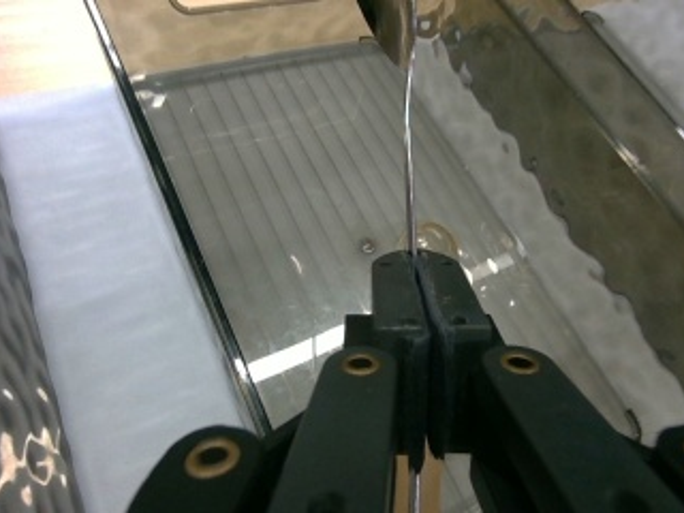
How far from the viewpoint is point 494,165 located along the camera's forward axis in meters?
0.23

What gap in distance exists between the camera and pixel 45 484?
13.0 centimetres

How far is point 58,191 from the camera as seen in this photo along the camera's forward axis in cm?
20.0

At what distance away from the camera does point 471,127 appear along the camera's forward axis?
23.4cm

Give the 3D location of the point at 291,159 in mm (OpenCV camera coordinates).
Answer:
(-24, -47, 228)

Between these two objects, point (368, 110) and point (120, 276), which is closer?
point (120, 276)

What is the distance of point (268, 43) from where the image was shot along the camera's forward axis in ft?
0.83

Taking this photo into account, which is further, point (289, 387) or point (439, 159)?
point (439, 159)

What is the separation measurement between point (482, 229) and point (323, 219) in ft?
0.26

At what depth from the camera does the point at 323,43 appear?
266mm

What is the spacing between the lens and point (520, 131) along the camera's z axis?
0.20 meters

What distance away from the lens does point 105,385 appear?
0.556ft

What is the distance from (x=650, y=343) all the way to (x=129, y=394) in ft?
0.65

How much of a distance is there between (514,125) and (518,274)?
2.77 inches

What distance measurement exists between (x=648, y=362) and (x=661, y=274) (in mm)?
40

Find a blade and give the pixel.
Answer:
(409, 137)

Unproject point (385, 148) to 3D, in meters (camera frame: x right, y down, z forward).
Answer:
(0.023, -0.056, 0.241)
